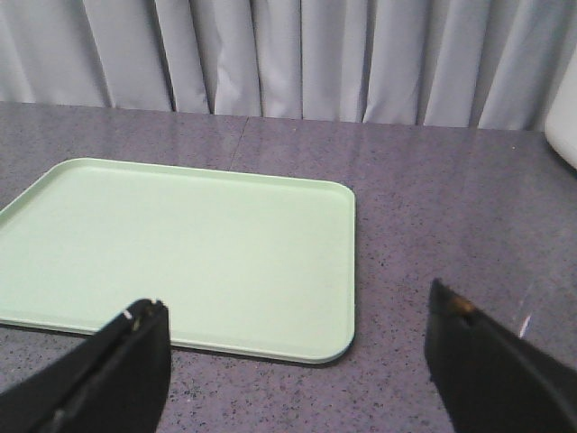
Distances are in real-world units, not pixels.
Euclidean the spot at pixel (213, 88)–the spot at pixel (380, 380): 56.7 cm
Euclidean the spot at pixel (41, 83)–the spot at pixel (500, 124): 77.2 cm
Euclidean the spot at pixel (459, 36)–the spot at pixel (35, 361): 66.7 cm
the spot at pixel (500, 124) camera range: 73.4 cm
